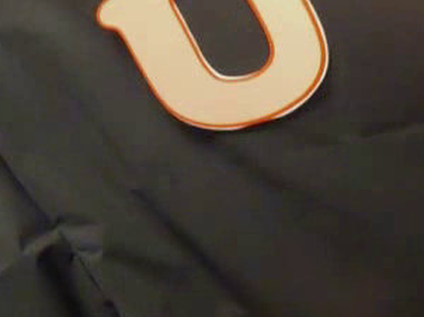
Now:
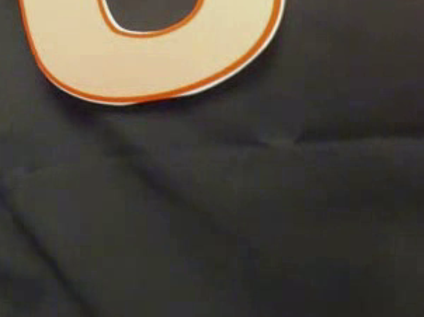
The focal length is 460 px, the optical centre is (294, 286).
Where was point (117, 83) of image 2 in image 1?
[228, 114]
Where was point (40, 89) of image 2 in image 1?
[167, 124]
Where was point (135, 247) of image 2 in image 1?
[262, 228]
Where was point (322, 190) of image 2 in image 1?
[386, 168]
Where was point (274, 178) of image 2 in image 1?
[352, 165]
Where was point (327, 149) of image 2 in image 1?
[383, 140]
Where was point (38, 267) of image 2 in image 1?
[188, 254]
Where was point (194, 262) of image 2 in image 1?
[308, 233]
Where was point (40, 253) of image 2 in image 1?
[188, 243]
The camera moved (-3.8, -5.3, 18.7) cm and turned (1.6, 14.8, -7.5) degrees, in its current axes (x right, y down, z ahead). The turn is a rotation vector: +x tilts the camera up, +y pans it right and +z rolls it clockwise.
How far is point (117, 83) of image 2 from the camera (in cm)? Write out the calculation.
Match in image 1: (228, 114)
Lens distortion: too large to triangulate
Estimated depth ≈ 39.5 cm
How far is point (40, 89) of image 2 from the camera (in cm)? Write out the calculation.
Match in image 1: (167, 124)
Lens distortion: too large to triangulate
Estimated depth ≈ 41.2 cm
